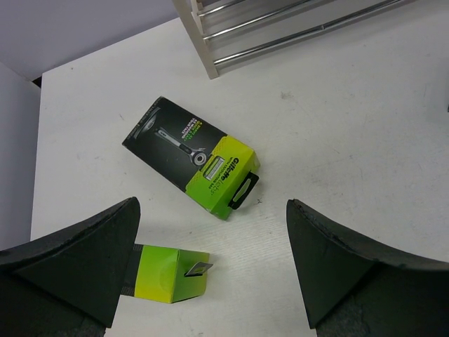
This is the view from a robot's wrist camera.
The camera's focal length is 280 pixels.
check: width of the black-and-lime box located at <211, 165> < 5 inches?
Yes.

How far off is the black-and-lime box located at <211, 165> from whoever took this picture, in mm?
362 millimetres.

